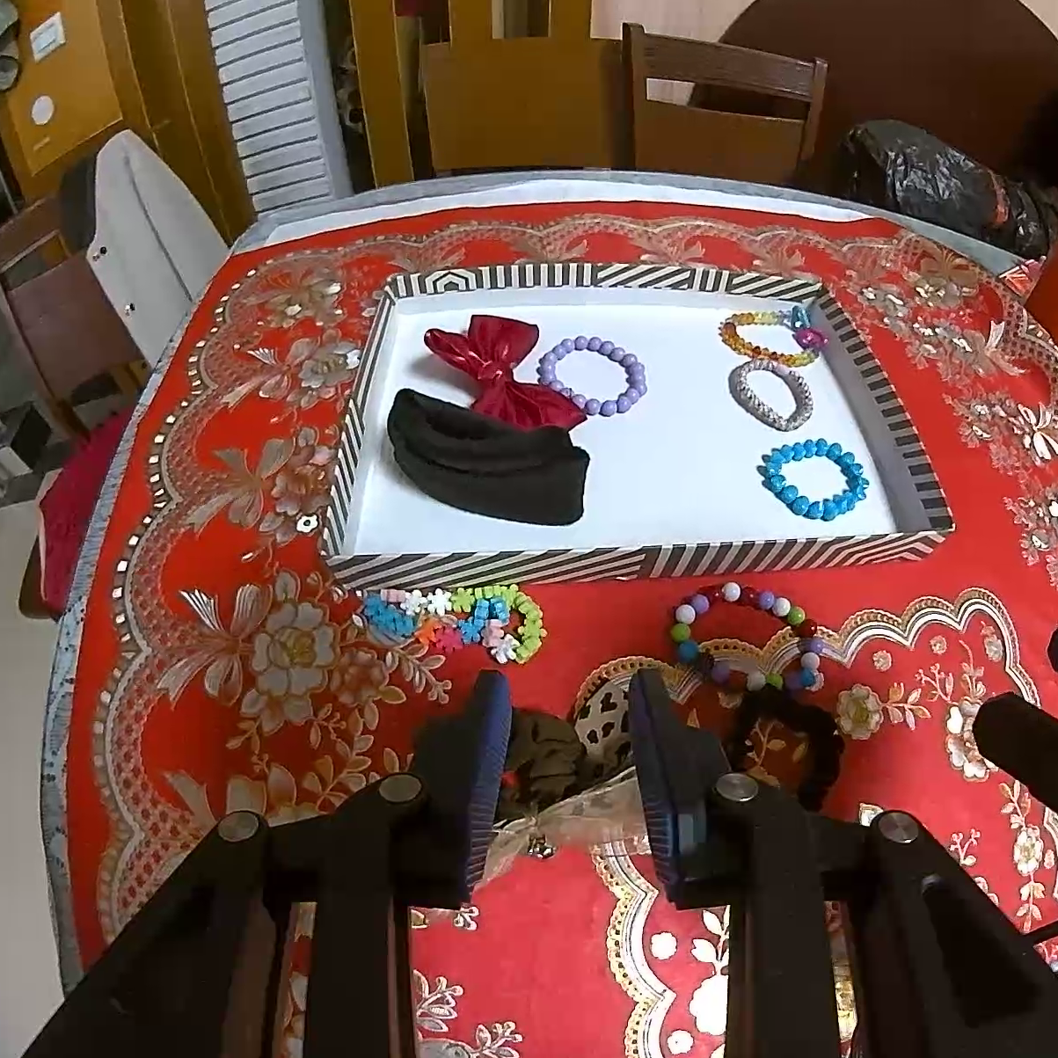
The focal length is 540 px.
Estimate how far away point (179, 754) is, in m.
0.207
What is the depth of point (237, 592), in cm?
25.4
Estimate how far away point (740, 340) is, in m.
0.353
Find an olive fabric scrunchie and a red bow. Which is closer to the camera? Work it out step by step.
Olive fabric scrunchie: at (485, 466), depth ~ 24.6 cm
Red bow: at (494, 346), depth ~ 31.9 cm
Depths: 24.6 < 31.9
Closer to the camera: olive fabric scrunchie
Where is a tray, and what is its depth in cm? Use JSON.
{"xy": [675, 498], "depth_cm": 29.1}
